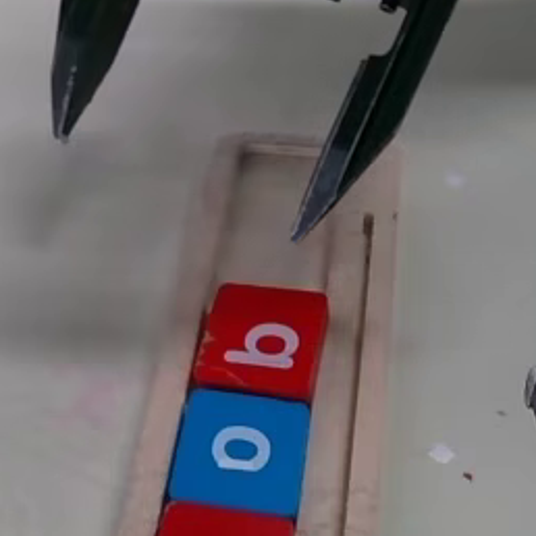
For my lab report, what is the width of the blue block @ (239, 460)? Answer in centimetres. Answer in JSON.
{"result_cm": 3.0}
